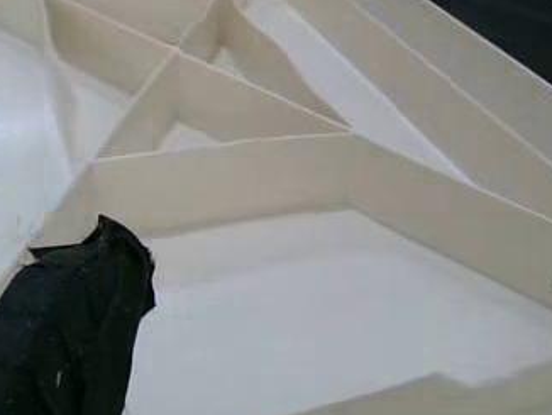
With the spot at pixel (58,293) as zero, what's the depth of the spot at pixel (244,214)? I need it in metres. Around 0.187 metres.
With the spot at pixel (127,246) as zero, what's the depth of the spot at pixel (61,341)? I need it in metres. Around -0.022 metres.
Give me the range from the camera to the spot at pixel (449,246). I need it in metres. Around 0.258 metres.
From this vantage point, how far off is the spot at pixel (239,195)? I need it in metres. Around 0.258 metres.
